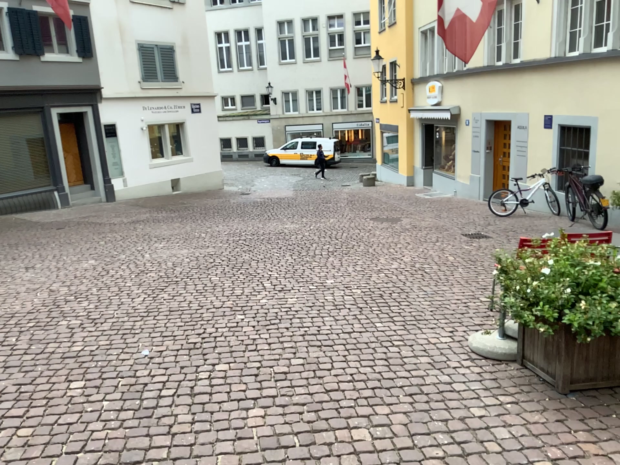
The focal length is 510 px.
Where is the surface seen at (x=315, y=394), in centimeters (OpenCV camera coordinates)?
(6, 103, 327)

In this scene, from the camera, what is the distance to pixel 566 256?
3.13m

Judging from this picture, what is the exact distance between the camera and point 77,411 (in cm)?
308

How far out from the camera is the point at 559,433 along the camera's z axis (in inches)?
109

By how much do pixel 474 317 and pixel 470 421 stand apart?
6.46ft

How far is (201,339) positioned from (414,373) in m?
1.81

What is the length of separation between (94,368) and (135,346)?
0.48 meters

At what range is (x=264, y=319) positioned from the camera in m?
4.85

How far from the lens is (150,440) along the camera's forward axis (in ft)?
8.99

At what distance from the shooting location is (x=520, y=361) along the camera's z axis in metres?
3.63

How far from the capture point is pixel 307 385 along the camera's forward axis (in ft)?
11.2

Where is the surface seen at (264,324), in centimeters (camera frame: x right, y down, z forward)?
(-37, 84, 471)

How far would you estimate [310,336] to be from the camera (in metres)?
4.38

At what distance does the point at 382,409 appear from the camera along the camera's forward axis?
305 cm

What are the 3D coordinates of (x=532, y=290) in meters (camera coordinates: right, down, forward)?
(1.41, 0.36, 3.16)

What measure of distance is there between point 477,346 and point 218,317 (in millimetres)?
2401
